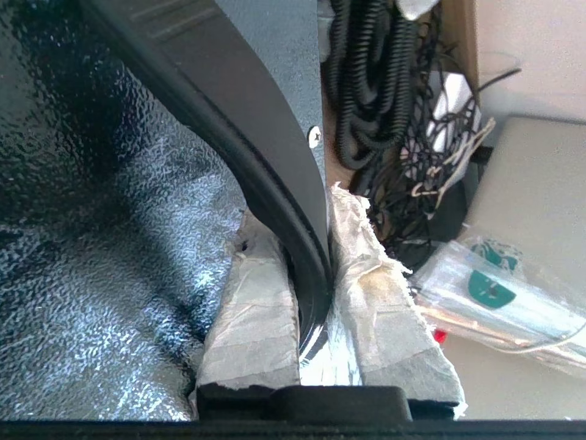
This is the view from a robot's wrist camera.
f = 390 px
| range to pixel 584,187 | 87.3 cm |
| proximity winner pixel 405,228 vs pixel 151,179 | pixel 151,179 |
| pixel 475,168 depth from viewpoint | 101.4 cm |
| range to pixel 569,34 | 76.1 cm |
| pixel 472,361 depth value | 80.1 cm |
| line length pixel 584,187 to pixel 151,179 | 96.7 cm |
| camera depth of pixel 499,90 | 94.1 cm |
